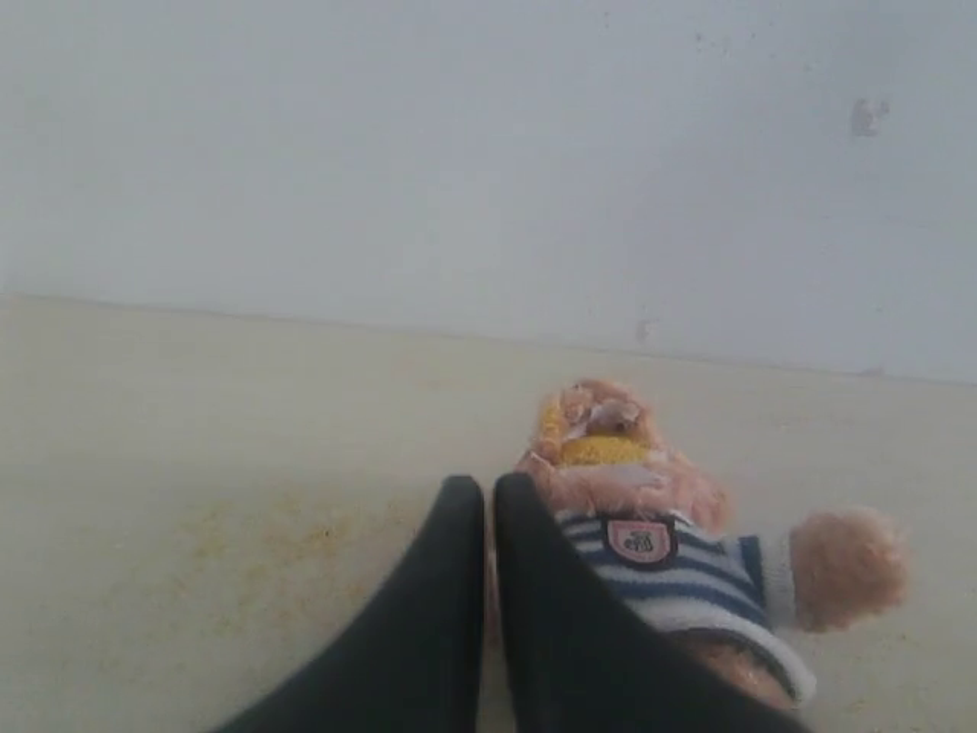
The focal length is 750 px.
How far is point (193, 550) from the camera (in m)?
0.410
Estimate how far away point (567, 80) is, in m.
0.606
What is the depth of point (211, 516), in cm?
43.7
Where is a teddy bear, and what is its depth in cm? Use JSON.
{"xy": [657, 529], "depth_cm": 33.7}
